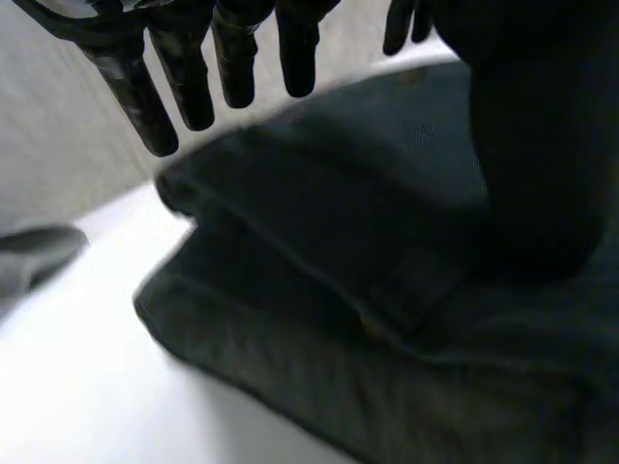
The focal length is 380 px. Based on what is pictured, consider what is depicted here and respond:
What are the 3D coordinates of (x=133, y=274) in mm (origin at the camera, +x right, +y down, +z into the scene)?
(-139, 31, 298)

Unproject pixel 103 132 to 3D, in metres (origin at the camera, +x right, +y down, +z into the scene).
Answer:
(-0.299, -0.148, 0.544)

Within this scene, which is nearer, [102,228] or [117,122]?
[102,228]

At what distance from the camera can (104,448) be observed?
0.526 feet

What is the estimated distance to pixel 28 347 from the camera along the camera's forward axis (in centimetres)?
25.6

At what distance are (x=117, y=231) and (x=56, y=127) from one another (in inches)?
8.69

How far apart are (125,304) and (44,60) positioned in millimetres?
418

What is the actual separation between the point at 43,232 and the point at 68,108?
0.206 metres

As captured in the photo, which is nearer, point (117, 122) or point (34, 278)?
point (34, 278)

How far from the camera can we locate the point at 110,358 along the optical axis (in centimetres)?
21.3

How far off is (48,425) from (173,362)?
6.5 centimetres

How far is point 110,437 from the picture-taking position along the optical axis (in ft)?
0.539

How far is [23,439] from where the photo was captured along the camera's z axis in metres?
0.182

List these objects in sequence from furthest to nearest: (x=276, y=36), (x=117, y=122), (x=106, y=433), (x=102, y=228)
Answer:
(x=276, y=36)
(x=117, y=122)
(x=102, y=228)
(x=106, y=433)

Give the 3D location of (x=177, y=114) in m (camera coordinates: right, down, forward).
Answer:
(-0.208, -0.189, 0.591)

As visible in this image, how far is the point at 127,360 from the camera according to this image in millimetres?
206

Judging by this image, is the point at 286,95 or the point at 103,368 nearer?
the point at 103,368

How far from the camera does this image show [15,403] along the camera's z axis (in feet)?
0.681

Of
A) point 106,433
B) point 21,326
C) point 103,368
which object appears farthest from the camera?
point 21,326

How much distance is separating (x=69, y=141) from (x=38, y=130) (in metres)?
0.037

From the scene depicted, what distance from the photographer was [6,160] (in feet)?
1.613

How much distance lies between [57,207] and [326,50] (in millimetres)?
528

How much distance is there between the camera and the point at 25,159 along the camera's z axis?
502mm
